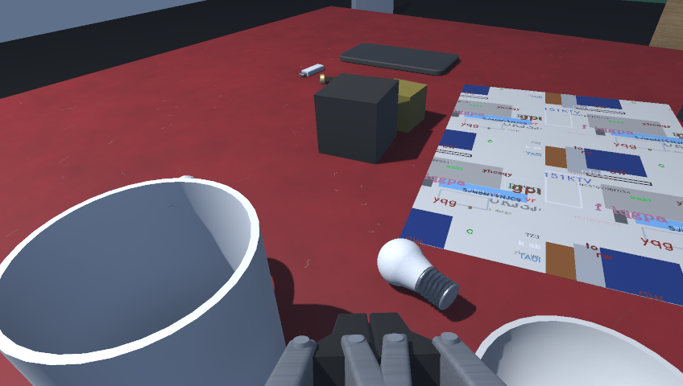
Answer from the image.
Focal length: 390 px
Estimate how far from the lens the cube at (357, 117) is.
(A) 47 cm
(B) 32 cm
B
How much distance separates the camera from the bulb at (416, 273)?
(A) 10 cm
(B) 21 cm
B
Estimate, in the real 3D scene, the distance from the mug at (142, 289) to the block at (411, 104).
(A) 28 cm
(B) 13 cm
A
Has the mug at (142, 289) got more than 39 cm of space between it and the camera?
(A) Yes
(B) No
B
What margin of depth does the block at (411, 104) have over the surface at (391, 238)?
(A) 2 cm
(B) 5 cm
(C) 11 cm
C
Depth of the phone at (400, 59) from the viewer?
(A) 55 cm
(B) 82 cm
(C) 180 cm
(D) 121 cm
A
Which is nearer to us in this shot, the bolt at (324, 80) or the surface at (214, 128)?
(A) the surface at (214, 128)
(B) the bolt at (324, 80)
A
